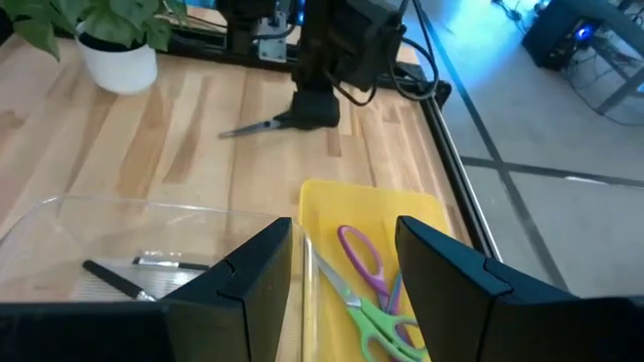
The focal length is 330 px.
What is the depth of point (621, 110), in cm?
287.0
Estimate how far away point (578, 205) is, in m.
1.95
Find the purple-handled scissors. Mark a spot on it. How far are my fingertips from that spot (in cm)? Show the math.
Where the fingertips would meet: pixel (352, 235), depth ≈ 10.9 cm
Purple-handled scissors: pixel (374, 280), depth ≈ 40.0 cm
Forward = object depth − fingertip depth = 40.0 − 10.9 = 29.1 cm
Right of the fingertips ≈ 5.5 cm
Down from the fingertips ≈ 10.5 cm
Straight-line distance = √(forward² + right² + down²) = √(29.1² + 5.5² + 10.5²) = 31.4 cm
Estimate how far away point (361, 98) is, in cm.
64.1
